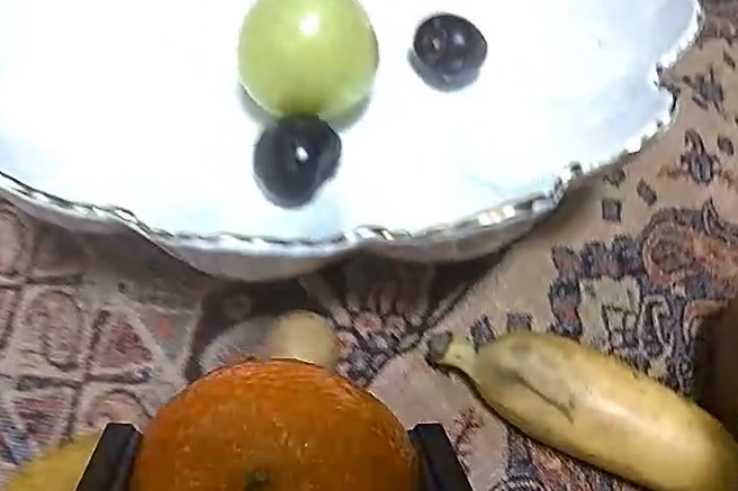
### Ignore everything else; how wide is the dark grape at pixel column 302, row 148?
About 2.9 cm.

### The dark grape at pixel column 302, row 148 or the banana at pixel column 583, row 402, farther from camera?
The dark grape.

### please estimate depth for the orange at pixel column 270, row 483
About 9.0 cm.

